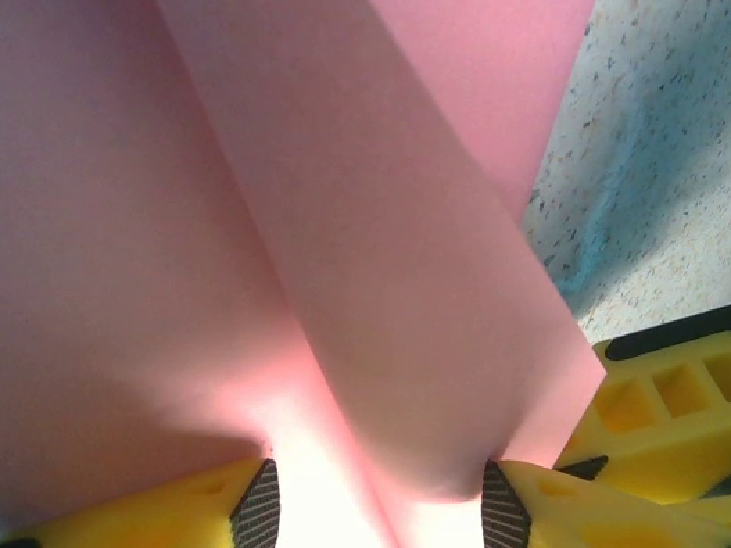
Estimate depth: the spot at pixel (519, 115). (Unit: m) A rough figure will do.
0.10 m
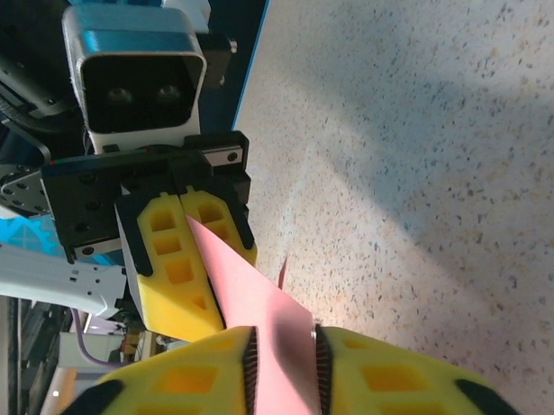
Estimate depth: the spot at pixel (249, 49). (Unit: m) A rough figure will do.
0.70 m
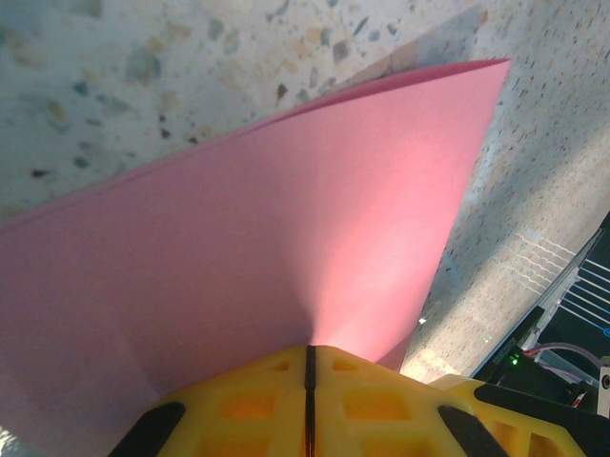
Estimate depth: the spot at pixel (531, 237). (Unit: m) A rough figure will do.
0.22 m
